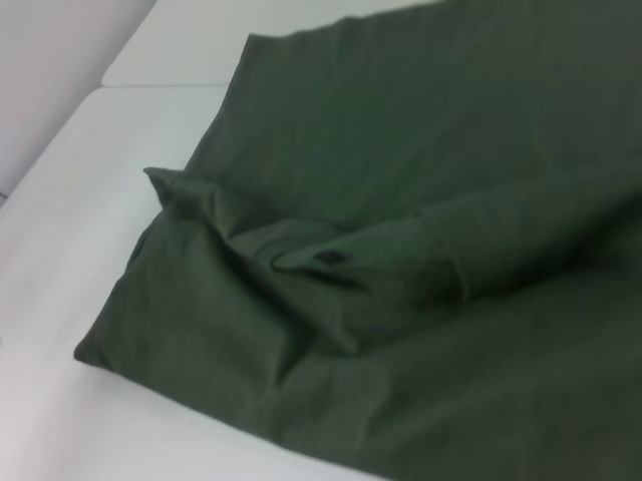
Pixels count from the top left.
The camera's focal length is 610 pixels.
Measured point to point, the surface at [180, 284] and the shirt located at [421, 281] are 0.25m apart.
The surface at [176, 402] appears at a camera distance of 0.44m.
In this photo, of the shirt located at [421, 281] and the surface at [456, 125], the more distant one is the surface at [456, 125].
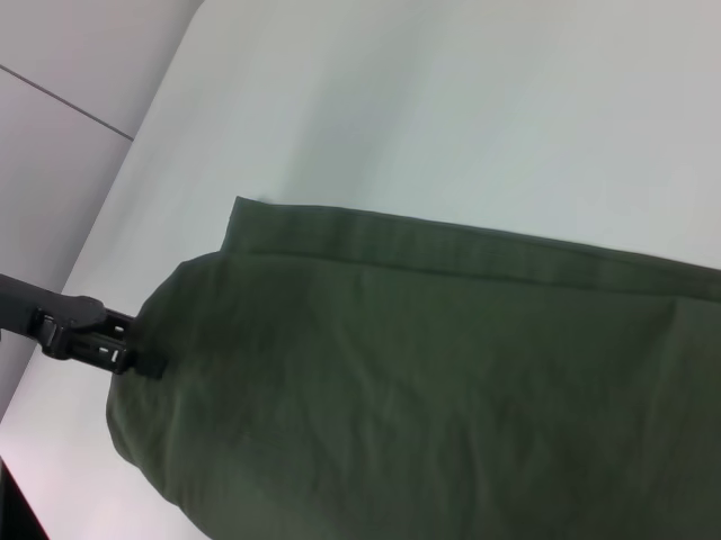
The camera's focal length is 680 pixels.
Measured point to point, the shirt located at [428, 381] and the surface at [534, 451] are 0.07m apart.
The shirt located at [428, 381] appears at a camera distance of 0.36m.
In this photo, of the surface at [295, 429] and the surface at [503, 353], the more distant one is the surface at [295, 429].
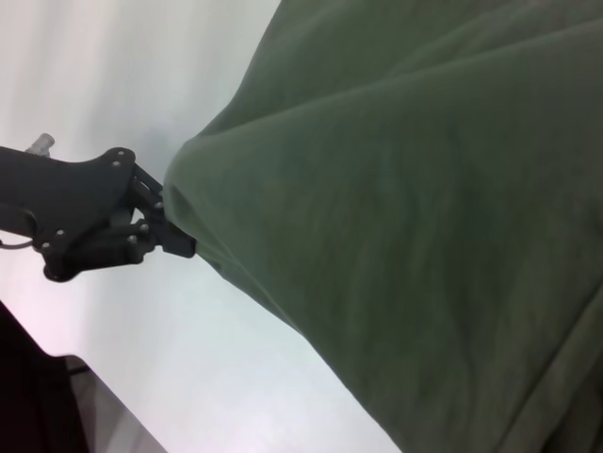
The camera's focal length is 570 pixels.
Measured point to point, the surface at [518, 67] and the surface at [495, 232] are 0.07m apart.
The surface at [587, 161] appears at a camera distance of 0.21m.
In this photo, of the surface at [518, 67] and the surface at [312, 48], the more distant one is the surface at [312, 48].
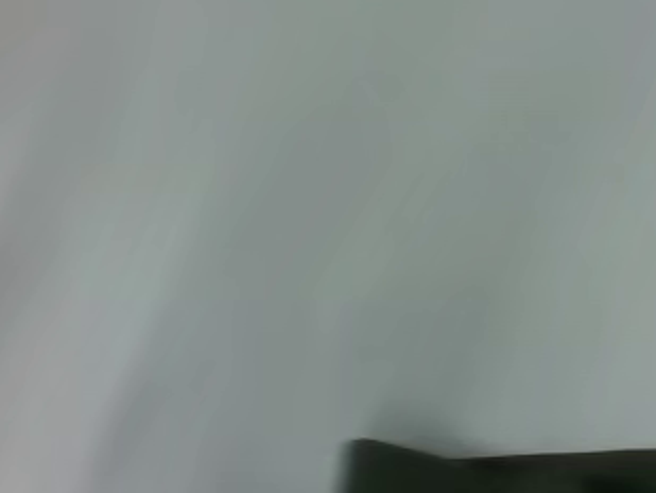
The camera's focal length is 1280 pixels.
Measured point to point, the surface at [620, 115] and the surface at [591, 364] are 0.08m apart.
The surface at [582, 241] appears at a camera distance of 0.40m.
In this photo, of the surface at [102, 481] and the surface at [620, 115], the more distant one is the surface at [102, 481].
